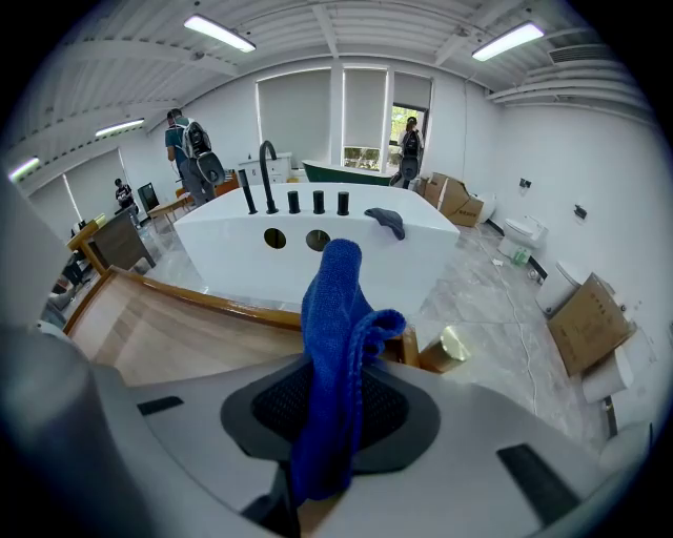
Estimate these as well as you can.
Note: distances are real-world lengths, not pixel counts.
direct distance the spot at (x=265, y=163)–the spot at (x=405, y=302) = 94 cm
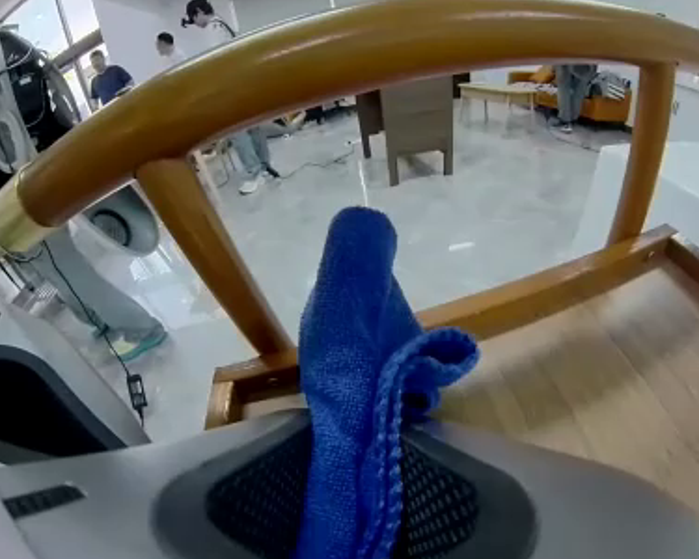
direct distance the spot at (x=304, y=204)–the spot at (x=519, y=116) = 293 cm
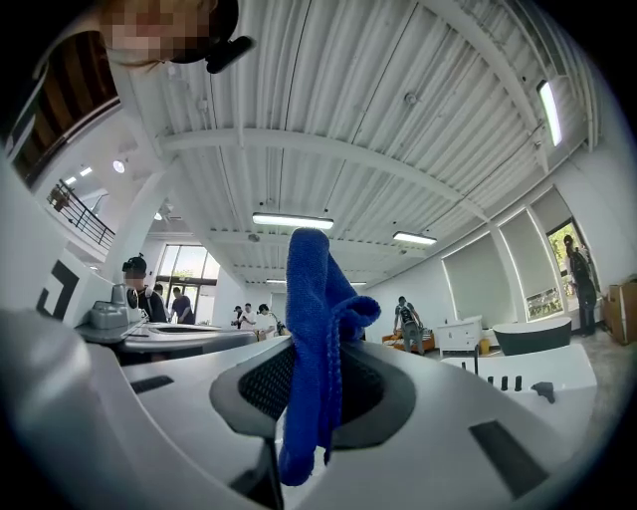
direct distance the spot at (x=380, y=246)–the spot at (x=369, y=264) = 125 cm
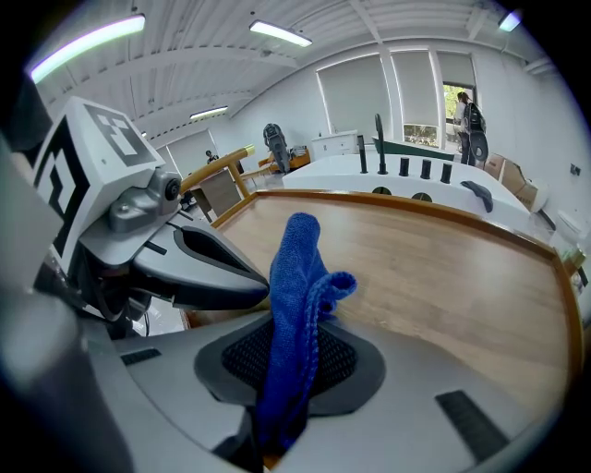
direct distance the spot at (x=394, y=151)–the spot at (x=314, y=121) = 242 cm
